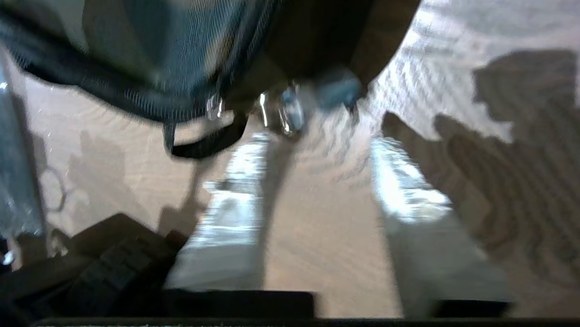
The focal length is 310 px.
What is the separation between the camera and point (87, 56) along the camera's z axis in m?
0.165

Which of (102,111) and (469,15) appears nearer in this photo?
(469,15)

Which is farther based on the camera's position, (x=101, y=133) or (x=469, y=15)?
(x=101, y=133)

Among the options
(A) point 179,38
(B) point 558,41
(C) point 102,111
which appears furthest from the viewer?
(C) point 102,111

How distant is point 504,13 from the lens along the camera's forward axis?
0.220 meters

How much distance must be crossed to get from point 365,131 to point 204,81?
0.578ft

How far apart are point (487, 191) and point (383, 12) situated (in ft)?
0.562

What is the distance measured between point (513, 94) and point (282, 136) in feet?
0.661

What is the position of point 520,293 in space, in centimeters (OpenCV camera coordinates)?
(20.1, 11.3, 26.0)

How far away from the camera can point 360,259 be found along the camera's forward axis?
31.9 cm

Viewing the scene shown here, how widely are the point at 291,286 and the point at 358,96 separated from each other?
233 millimetres

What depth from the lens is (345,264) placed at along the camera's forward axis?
328 millimetres

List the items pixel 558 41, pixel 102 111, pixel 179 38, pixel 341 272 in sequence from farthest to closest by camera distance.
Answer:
pixel 102 111
pixel 341 272
pixel 558 41
pixel 179 38

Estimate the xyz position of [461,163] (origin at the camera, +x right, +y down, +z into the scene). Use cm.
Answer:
(14.6, 0.0, 25.6)

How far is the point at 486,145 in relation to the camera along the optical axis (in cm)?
24.5

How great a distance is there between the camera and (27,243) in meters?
0.658

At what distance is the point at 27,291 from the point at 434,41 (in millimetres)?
485

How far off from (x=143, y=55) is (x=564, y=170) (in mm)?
297

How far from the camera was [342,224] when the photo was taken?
318 millimetres

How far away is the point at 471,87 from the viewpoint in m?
0.239

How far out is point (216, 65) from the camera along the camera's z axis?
0.459ft

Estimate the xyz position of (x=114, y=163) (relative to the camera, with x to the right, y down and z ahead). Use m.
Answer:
(-0.259, 0.000, 0.453)

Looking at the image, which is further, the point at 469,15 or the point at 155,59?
the point at 469,15
